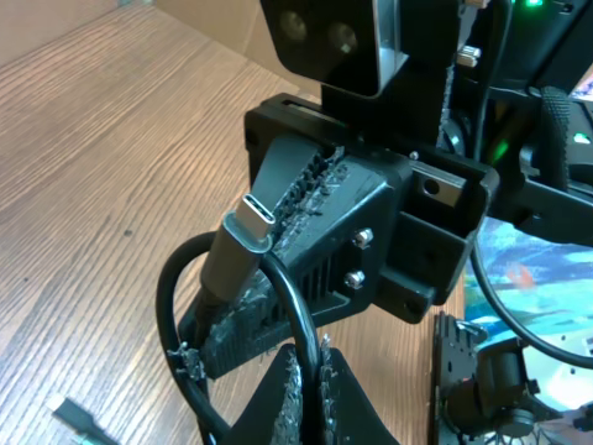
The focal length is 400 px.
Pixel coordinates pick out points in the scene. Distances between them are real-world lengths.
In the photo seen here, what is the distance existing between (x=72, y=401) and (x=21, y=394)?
42 millimetres

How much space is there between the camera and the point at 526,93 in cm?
18.9

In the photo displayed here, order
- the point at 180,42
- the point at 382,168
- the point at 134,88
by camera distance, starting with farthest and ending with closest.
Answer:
the point at 180,42 → the point at 134,88 → the point at 382,168

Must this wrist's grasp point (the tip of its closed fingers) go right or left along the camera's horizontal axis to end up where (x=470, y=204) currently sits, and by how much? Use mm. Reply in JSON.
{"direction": "right", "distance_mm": 57}

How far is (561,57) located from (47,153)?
1.888ft

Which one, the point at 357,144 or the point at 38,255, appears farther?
the point at 38,255

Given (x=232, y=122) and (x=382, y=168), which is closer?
(x=382, y=168)

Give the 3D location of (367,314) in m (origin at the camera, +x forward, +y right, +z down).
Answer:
(0.581, 0.104, 0.134)

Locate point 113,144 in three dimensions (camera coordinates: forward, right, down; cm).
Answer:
(59.1, -26.3, -11.3)

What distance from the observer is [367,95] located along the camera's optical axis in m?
0.126

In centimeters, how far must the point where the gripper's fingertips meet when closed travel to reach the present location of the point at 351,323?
48.4

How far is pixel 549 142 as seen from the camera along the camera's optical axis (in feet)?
0.619

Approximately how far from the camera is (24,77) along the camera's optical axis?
601 millimetres

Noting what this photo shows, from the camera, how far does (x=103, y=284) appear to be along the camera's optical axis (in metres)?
0.466

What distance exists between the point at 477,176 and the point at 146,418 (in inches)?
15.75

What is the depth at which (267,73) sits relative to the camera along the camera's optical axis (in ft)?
2.816

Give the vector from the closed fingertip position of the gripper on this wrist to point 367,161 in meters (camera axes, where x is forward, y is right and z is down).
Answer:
(0.040, 0.020, -0.055)

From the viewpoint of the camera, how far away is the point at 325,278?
0.144 meters

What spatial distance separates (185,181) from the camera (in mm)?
601

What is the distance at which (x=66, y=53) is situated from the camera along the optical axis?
0.664 meters

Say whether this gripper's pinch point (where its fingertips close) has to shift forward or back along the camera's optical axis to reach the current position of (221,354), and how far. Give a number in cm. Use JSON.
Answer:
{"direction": "forward", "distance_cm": 2.3}

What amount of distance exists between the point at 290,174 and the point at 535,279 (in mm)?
1136

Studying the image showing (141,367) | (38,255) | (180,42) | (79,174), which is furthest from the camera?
(180,42)

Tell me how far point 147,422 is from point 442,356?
388 millimetres

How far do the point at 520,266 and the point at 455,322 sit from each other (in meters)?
0.564

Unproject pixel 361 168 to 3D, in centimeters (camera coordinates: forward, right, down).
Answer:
(13.2, 2.2, -1.8)

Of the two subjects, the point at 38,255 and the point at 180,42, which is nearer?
the point at 38,255
